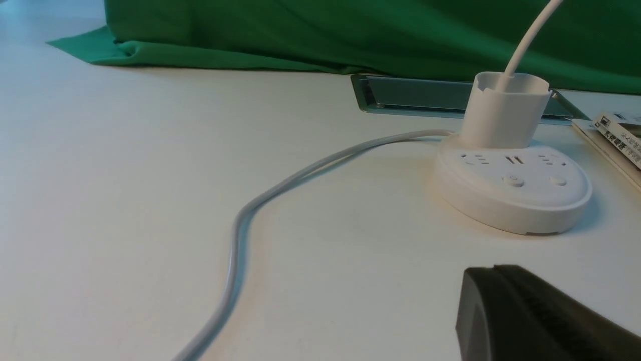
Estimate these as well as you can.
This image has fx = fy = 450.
Pixel (x=481, y=26) is at a depth of 23 inches.
The camera sees pixel (x=573, y=290) at a depth of 12 inches.
Taking pixel (x=558, y=219) as the reference, pixel (x=96, y=49) is farther away by 8 inches.
